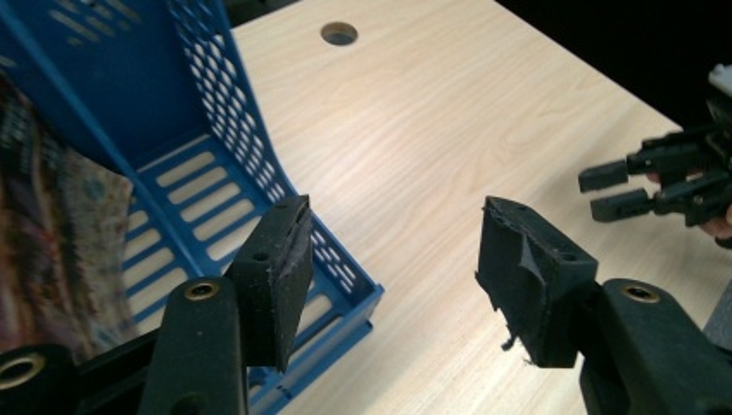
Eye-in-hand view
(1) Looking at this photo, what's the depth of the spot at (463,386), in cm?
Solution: Maybe 30.3 cm.
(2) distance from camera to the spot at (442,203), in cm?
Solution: It's 38.7 cm away.
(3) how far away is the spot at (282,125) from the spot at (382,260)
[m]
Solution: Approximately 0.188 m.
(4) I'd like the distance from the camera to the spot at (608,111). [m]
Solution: About 0.480 m.
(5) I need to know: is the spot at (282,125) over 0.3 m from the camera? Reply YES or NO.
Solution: YES.
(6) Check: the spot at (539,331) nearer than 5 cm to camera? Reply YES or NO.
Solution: NO.
